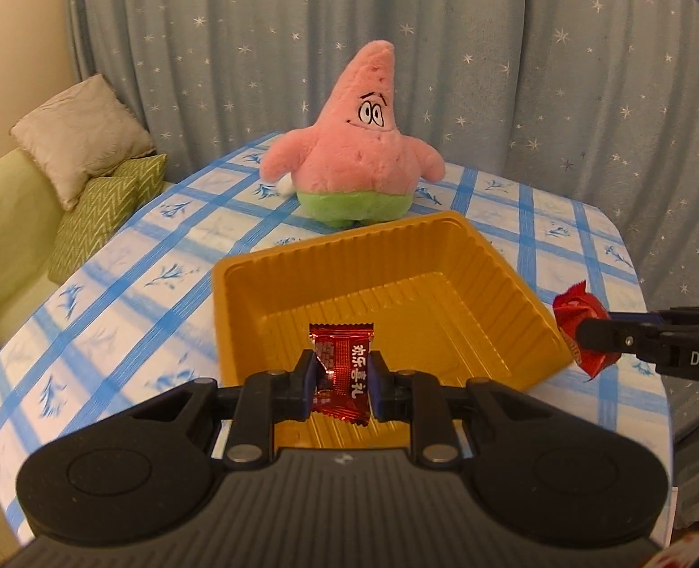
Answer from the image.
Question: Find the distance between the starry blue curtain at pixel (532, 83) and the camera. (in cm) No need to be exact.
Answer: 51 centimetres, roughly.

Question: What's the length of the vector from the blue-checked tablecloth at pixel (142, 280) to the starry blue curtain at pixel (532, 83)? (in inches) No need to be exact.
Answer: The distance is about 30 inches.

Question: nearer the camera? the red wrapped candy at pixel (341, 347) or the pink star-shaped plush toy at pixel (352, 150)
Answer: It's the red wrapped candy.

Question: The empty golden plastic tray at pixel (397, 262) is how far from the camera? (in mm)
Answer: It's about 365 millimetres away.

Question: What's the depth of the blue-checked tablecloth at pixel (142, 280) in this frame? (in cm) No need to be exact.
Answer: 38 centimetres.

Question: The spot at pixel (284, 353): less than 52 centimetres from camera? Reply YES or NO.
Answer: YES

